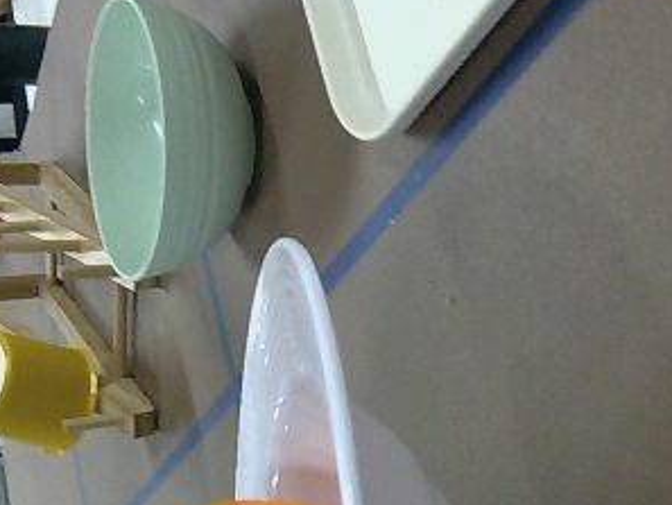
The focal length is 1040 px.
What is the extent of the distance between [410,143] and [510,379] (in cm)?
9.6

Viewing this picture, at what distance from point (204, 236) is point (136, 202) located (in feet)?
0.364

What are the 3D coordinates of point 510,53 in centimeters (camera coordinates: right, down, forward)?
(5.3, -6.1, 32.7)

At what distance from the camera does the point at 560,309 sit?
0.315m

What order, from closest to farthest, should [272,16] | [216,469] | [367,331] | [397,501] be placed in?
[397,501], [367,331], [272,16], [216,469]

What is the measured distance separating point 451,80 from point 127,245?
0.861 feet

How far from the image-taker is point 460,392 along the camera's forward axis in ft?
1.197

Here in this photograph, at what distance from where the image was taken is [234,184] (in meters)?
0.472

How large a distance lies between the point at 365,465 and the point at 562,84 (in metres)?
0.156

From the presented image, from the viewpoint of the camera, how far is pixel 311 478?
0.304 meters

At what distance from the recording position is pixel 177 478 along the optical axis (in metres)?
0.644

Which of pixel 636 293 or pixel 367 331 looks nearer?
pixel 636 293

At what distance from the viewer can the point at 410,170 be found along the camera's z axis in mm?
385

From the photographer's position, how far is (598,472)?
29.8 centimetres

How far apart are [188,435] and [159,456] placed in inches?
2.50

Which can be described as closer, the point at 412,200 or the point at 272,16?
the point at 412,200

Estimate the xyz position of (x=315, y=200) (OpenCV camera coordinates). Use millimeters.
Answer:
(-9, -23, 460)

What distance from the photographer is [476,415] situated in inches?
14.02

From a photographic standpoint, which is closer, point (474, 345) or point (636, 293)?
point (636, 293)

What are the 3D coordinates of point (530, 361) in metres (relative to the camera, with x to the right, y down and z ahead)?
(0.061, 0.034, 0.328)

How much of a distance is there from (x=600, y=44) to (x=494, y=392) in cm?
11.8

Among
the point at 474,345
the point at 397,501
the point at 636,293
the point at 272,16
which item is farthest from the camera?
the point at 272,16

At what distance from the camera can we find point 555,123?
12.28 inches
